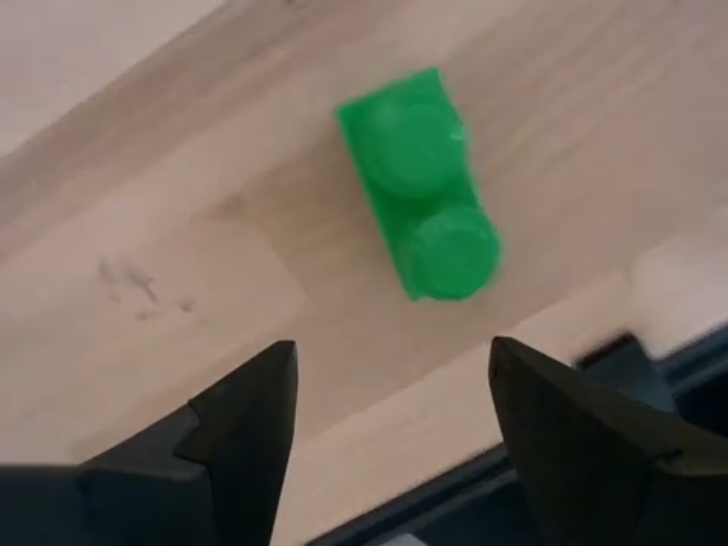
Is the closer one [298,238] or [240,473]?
[240,473]

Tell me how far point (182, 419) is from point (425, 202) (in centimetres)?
9.1

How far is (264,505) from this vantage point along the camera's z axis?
80 mm

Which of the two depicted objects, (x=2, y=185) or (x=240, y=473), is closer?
(x=240, y=473)

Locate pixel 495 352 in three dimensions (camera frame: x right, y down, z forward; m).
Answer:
(0.026, 0.016, 0.099)

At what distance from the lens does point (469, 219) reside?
13.5cm

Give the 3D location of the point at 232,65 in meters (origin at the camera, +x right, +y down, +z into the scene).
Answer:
(-0.040, -0.064, 0.149)

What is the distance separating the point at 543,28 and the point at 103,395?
0.200 m

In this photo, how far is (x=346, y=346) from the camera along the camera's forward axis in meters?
0.187

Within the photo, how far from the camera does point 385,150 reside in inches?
4.95

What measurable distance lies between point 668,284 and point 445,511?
0.134 meters

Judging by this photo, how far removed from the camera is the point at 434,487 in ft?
0.705

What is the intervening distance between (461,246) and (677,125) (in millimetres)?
98

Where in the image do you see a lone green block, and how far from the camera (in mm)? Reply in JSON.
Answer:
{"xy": [419, 184], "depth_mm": 130}

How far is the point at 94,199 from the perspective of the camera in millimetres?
158

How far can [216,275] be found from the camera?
17.1cm

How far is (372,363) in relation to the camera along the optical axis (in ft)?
0.625

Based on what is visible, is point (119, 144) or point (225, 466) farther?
point (119, 144)
